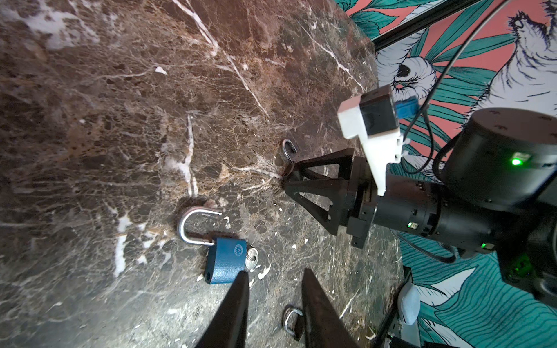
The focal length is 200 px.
> Check: the blue padlock at 224,262 lies to the left of the end effector? Reply YES or NO.
YES.
> Could you work out how far sideways the hand has to go to line up with the silver key at 251,257?
Left by 0.02 m.
> How far past the fingertips, in the pointing direction, is the silver key at 251,257?
0.09 m.
> Identify whether the open shackle at 288,148 is left or right of the gripper in the image.
Right.
> How far ahead, along the approach direction, is the open shackle at 288,148 from the gripper fingers?
0.20 m.
> How far forward of the tool tip is the blue padlock at 224,262, along the tool axis?
0.06 m.
